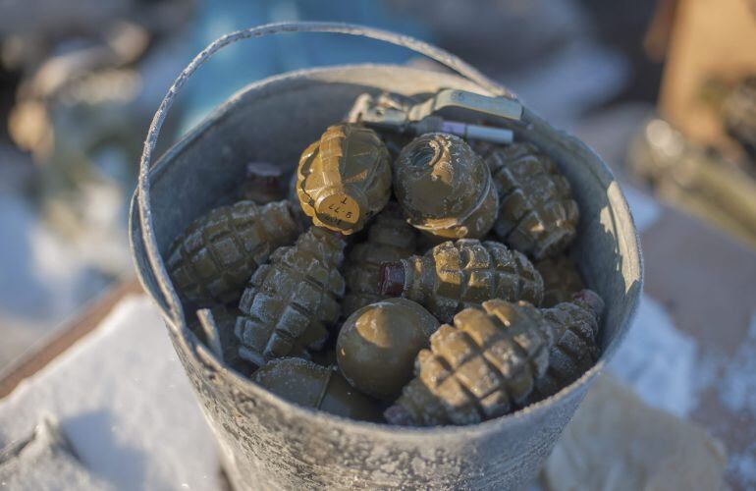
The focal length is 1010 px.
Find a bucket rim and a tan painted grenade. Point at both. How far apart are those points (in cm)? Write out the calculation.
Bucket rim: at (357, 424), depth ≈ 45.9 cm
Tan painted grenade: at (476, 367), depth ≈ 49.3 cm
Difference across the image ≈ 6.1 cm
Depth difference = 49.3 - 45.9 = 3.4 cm
Straight-line distance = √(difference across the image² + depth difference²) = √(6.1² + 3.4²) = 7.0 cm
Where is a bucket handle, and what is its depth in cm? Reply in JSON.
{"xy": [260, 33], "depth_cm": 57.3}
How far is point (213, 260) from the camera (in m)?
0.588
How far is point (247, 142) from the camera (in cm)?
66.2
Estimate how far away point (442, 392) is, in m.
0.494
